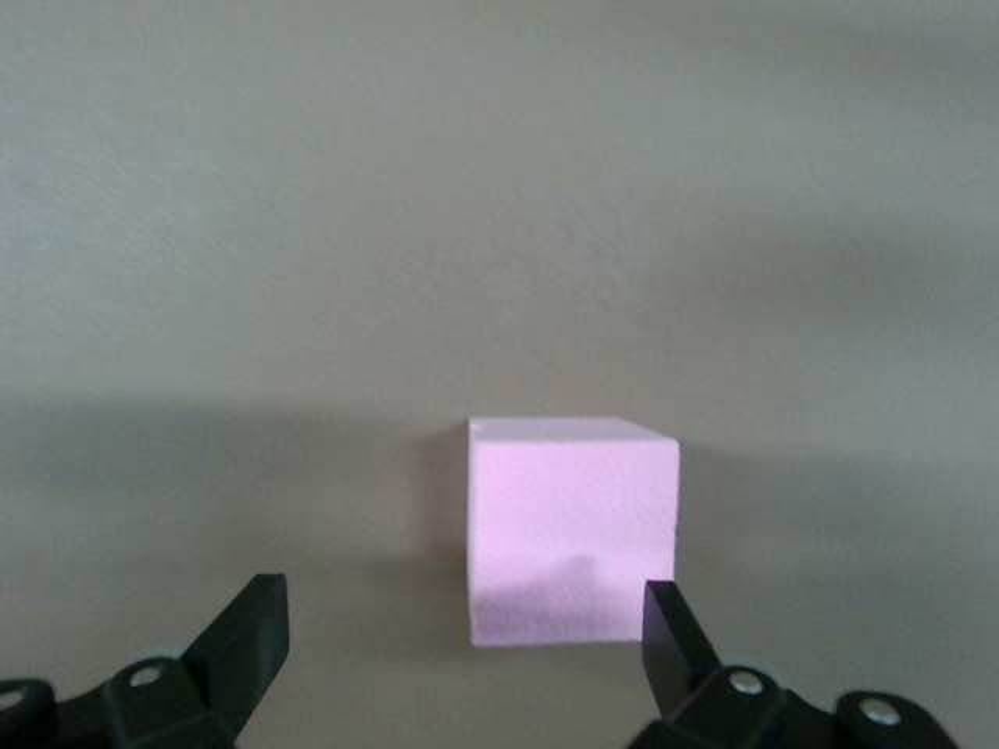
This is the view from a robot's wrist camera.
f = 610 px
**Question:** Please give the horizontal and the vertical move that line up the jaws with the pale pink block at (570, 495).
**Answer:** 2.9 cm to the right, 3.0 cm up

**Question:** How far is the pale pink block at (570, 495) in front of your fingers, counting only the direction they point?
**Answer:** 0.7 cm

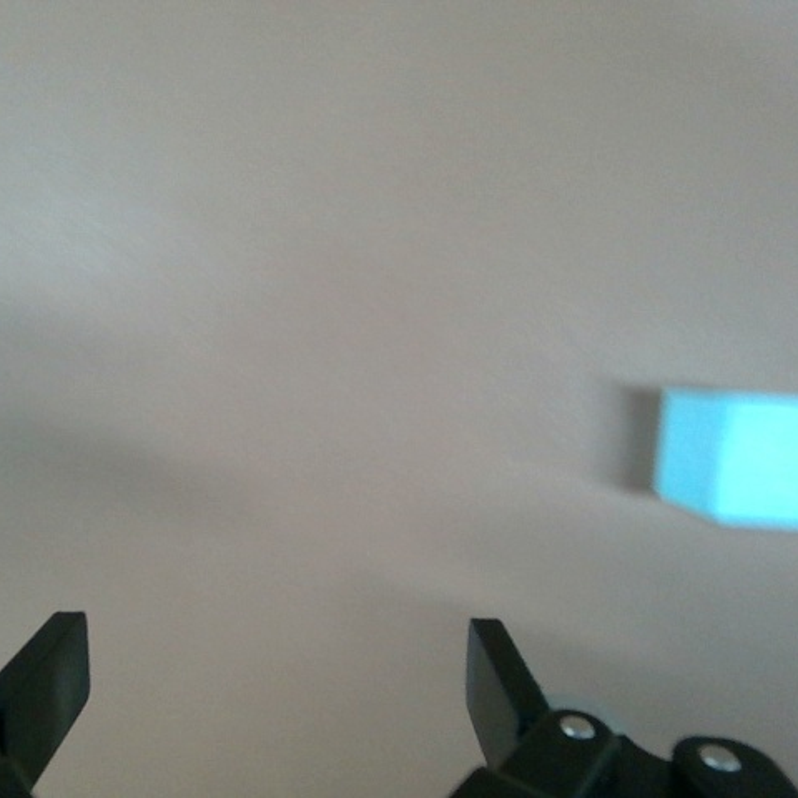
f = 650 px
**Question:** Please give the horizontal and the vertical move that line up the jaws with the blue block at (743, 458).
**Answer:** 22.3 cm to the right, 2.2 cm up

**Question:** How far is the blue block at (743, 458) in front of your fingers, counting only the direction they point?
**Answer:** 16.0 cm

